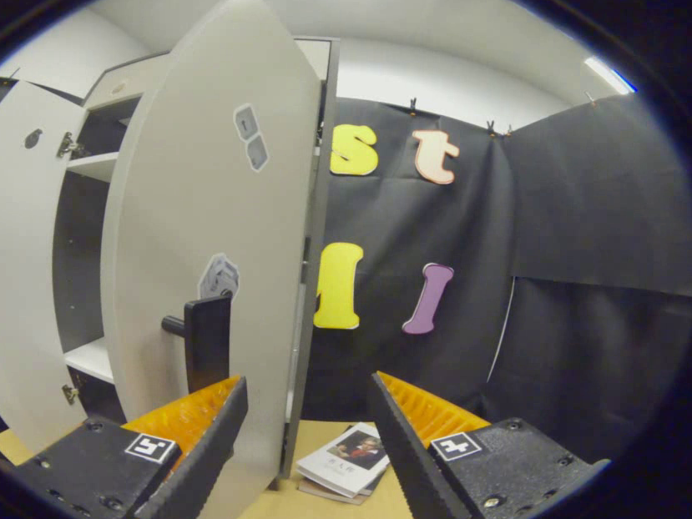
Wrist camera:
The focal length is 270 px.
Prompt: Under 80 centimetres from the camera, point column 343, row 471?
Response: yes

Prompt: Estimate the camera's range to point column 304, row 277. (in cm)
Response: 34.0 centimetres.

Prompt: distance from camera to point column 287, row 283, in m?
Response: 0.308 metres.

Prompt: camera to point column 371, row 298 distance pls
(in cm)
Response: Maybe 93.3 centimetres.

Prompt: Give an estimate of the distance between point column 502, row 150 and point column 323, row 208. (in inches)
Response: About 40.8 inches apart.

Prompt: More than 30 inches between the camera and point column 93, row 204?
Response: no

